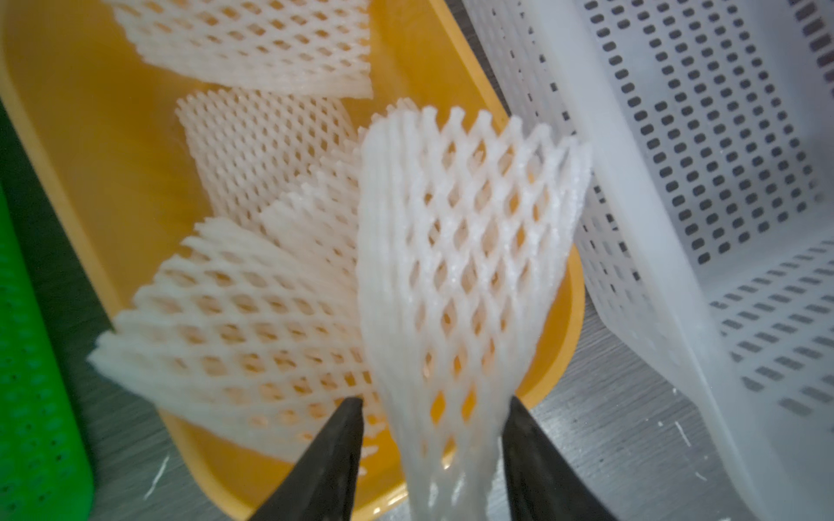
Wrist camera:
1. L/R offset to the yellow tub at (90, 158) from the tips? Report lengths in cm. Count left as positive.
13.5
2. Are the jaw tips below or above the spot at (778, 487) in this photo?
above
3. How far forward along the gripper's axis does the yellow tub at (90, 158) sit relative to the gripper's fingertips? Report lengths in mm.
58
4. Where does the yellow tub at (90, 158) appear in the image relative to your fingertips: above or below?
above
